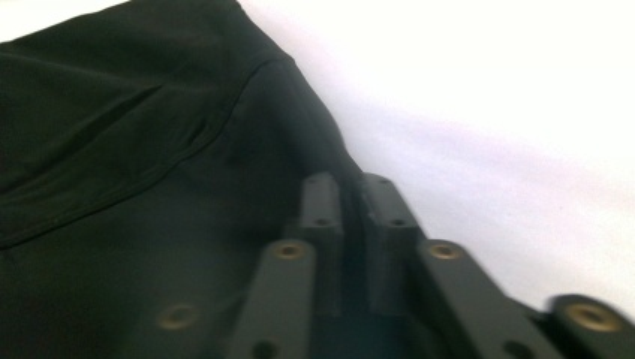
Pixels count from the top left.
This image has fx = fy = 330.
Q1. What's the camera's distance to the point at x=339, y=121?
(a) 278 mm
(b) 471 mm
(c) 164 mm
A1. c

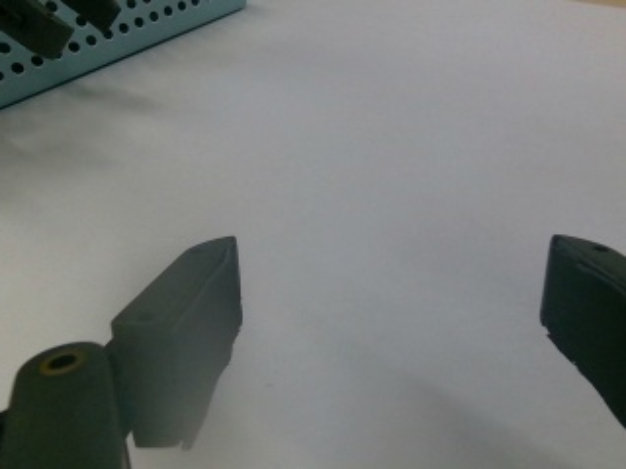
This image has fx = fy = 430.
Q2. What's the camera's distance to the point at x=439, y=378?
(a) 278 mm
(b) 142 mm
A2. b

